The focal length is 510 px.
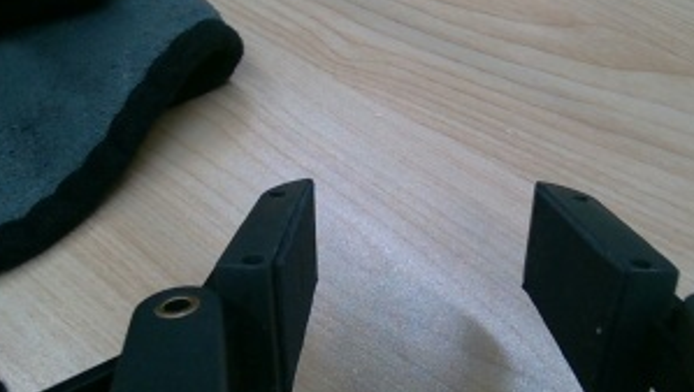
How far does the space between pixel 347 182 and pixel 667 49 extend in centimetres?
13.2

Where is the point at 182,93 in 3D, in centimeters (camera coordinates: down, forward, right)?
(-3.1, 15.9, -5.0)

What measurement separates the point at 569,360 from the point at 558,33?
0.14 meters

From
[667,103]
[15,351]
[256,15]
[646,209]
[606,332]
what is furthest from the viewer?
[256,15]

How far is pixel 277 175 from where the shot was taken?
14.4 cm

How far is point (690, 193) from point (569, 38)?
72 mm

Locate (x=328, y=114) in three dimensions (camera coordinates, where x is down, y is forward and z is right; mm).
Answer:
(-25, 157, -5)

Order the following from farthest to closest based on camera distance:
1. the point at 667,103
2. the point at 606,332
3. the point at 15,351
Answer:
the point at 667,103 → the point at 15,351 → the point at 606,332

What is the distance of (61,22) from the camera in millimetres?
157

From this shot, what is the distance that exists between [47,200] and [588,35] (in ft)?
0.60

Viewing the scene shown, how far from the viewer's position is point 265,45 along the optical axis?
175 millimetres

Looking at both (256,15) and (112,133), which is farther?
(256,15)

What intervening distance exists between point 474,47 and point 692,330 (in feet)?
0.44

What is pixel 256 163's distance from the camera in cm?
14.6

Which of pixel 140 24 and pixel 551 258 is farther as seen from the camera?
pixel 140 24

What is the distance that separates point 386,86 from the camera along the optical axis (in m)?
0.16

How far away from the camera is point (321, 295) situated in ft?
0.40

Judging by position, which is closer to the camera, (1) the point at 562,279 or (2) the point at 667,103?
(1) the point at 562,279

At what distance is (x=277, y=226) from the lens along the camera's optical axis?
0.272 ft

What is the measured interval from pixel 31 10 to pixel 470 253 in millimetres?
146

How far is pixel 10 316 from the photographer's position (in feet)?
0.39

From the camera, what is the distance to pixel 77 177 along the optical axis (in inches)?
5.26

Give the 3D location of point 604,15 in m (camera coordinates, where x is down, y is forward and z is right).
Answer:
(-0.070, 0.188, 0.100)
